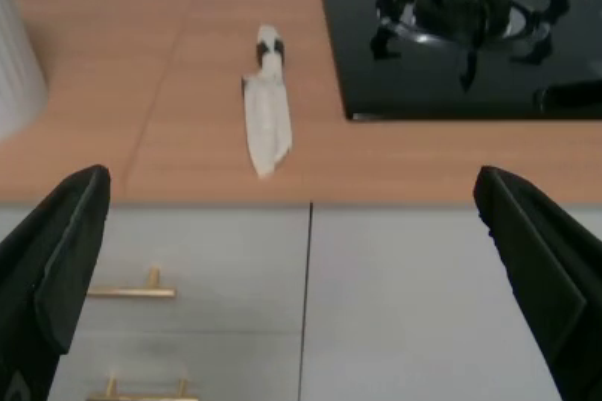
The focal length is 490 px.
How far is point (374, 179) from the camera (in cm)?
39.3
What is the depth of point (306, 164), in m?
0.401
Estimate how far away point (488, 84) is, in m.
0.480
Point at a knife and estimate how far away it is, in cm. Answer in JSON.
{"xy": [265, 109], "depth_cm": 43.2}
